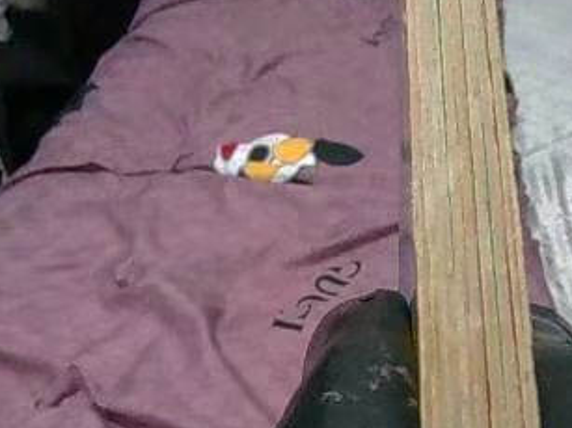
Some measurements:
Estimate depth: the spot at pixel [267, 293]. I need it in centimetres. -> 57.7 centimetres
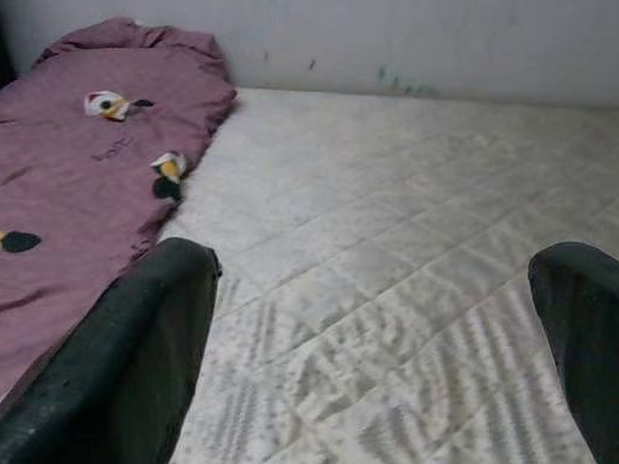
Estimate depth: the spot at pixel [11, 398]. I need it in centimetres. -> 6.8 centimetres
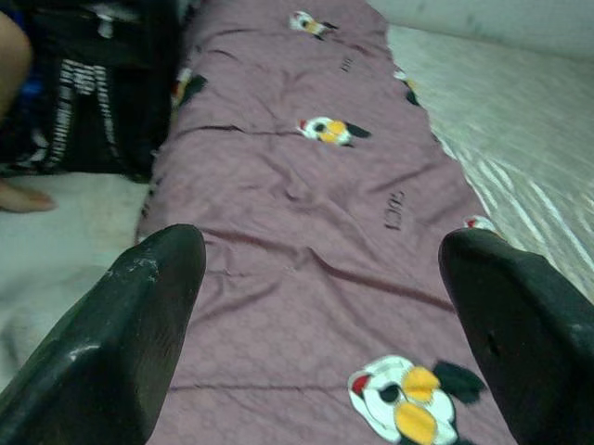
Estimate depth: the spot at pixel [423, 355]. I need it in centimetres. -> 40.4 centimetres
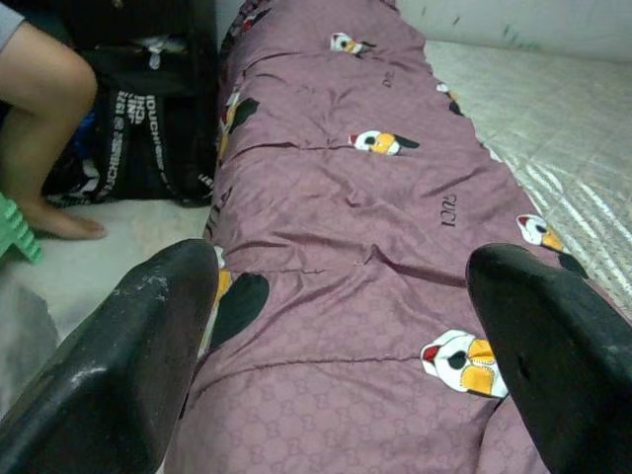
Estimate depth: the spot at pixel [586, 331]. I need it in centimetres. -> 6.1 centimetres
